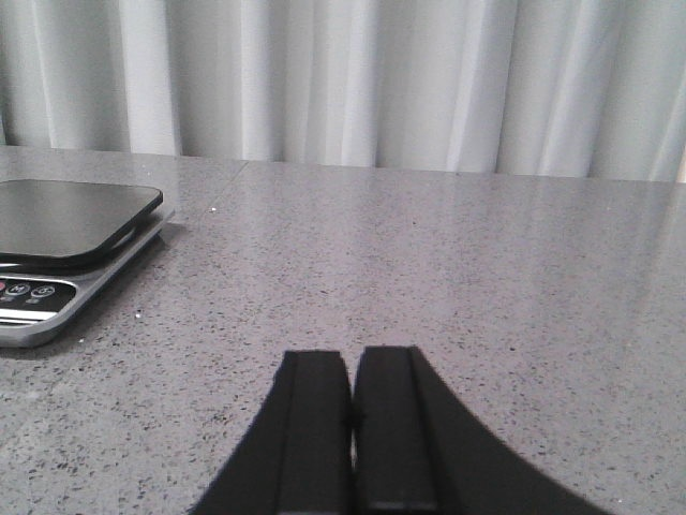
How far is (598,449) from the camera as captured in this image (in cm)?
23.9

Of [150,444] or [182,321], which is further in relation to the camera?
[182,321]

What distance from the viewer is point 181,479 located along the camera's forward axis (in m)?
0.211

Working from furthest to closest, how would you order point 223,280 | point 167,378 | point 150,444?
1. point 223,280
2. point 167,378
3. point 150,444

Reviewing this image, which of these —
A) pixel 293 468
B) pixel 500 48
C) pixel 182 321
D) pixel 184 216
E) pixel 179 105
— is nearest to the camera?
pixel 293 468

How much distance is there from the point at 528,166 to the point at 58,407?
0.632 metres

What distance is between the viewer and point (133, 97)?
0.692 meters

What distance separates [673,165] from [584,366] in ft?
1.724

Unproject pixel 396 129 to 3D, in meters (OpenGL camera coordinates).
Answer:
(0.075, 0.155, -0.707)

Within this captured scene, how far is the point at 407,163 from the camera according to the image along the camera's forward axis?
0.721m

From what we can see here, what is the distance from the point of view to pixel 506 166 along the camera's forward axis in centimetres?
71.7

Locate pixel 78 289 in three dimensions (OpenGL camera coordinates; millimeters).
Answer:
(-151, -26, -309)

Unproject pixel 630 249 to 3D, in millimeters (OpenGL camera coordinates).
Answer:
(257, -4, -470)

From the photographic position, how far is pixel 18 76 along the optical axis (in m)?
0.703

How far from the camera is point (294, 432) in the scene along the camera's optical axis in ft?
0.262

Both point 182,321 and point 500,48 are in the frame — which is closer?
point 182,321

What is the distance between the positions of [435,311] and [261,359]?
0.123 metres

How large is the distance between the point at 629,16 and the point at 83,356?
2.265ft

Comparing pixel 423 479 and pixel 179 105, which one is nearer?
pixel 423 479

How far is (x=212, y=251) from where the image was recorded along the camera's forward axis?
1.375 ft

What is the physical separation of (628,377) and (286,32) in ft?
1.799

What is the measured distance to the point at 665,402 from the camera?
271 mm

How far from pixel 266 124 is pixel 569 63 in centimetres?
38.6
